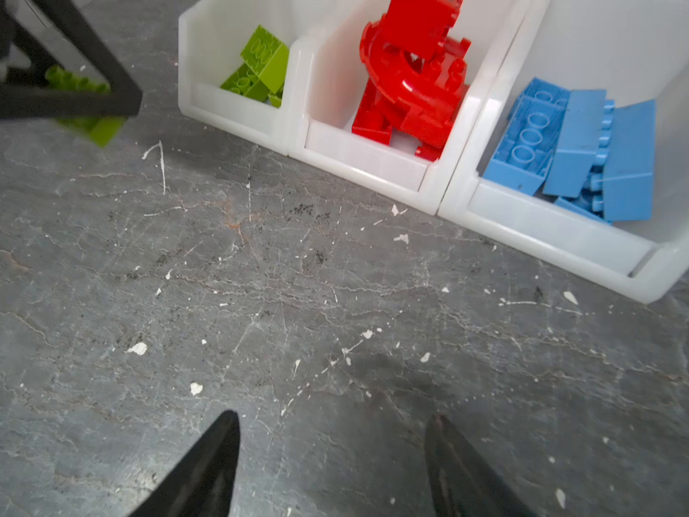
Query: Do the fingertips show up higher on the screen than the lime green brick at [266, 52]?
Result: no
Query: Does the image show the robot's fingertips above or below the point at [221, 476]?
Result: above
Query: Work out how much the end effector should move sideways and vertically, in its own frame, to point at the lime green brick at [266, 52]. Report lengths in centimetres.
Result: left: 5.6 and up: 12.3
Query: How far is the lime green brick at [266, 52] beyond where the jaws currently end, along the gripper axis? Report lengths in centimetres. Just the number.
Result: 24.1
